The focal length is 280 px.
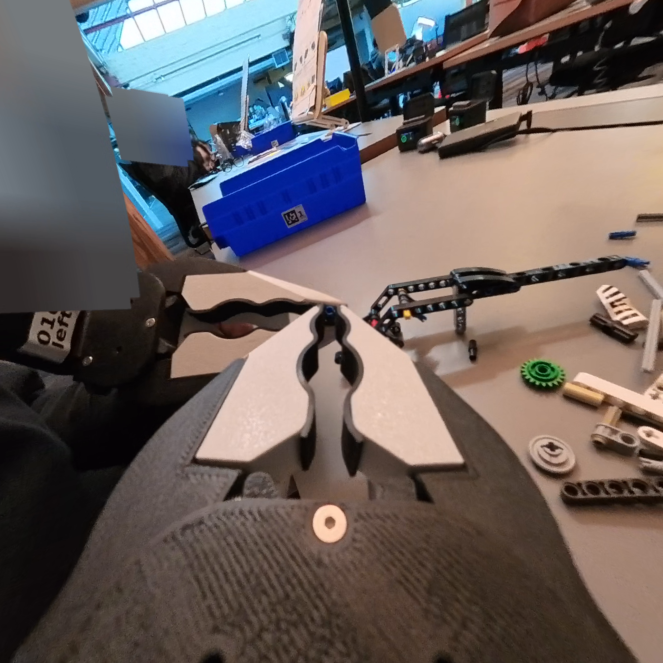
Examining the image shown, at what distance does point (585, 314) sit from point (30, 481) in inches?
14.10

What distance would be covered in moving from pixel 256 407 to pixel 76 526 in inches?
6.61

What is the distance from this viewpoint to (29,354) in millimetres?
137

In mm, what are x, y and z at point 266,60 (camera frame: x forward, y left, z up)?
(4963, 1168, 4827)

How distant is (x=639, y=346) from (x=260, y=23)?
706.6cm

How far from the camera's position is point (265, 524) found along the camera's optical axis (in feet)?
0.163

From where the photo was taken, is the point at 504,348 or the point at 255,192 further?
the point at 255,192

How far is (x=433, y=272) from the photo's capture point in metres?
0.289

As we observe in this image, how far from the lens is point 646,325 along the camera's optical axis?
0.172 meters

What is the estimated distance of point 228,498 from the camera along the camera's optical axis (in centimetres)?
5.8

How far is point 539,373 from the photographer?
6.61 inches

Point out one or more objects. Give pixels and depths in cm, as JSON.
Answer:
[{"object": "small blue pin", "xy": [328, 315], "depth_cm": 12.6}, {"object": "green gear", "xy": [542, 373], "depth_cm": 16.7}, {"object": "blue bin", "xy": [287, 201], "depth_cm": 48.0}, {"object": "grey disc", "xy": [551, 453], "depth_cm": 13.7}, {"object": "grey table", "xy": [448, 215], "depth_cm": 37.0}, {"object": "black beam assembly", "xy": [477, 283], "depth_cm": 18.9}]

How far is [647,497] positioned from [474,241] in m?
0.254

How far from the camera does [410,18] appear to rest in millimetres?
4944

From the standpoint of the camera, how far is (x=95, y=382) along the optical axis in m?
0.157

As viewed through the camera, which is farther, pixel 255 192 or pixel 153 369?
pixel 255 192

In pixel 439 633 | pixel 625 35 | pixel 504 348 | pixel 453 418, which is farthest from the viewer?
pixel 625 35

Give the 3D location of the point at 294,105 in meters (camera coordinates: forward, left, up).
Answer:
(1.212, 0.162, 0.984)
